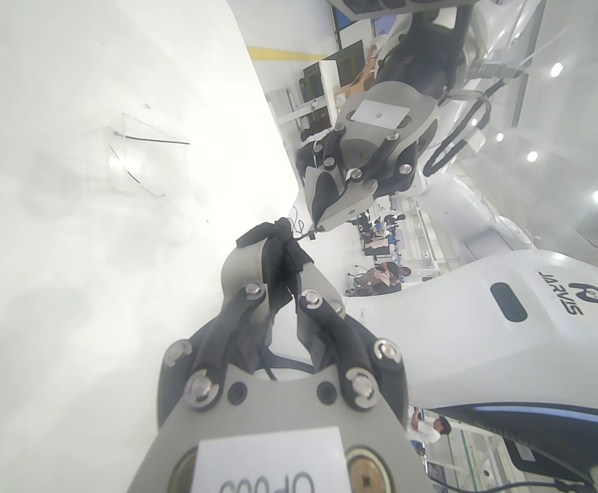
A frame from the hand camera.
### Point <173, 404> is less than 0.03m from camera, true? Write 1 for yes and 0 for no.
0

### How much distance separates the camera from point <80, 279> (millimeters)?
Close to 247mm.

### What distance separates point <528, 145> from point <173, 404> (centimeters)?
I'd say 646.2cm.

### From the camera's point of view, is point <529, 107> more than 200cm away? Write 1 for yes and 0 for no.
1

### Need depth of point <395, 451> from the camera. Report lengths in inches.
The camera is 2.0in from point <395, 451>.

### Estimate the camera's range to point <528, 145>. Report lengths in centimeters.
It's about 403.7cm away.

